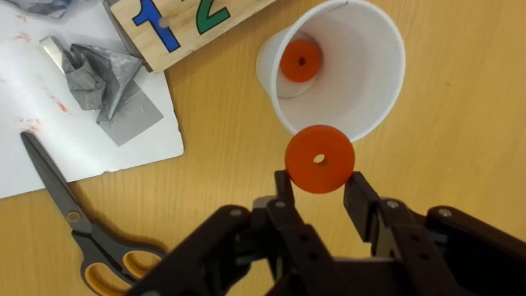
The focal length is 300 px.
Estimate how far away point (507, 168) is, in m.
0.380
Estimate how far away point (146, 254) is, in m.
0.311
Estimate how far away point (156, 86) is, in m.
0.251
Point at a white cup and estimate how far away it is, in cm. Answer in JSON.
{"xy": [361, 77], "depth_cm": 21.7}
